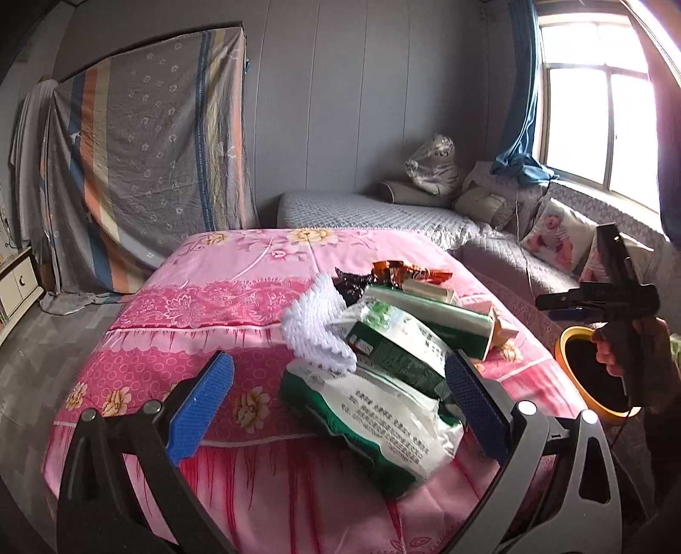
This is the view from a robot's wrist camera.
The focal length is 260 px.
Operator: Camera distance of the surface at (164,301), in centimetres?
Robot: 37.3
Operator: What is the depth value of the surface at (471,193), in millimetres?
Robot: 1799
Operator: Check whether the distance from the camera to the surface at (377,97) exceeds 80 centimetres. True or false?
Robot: true
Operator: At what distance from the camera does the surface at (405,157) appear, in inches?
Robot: 79.7
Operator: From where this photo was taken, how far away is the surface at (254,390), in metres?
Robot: 0.253
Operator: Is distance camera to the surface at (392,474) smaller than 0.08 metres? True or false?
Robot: false
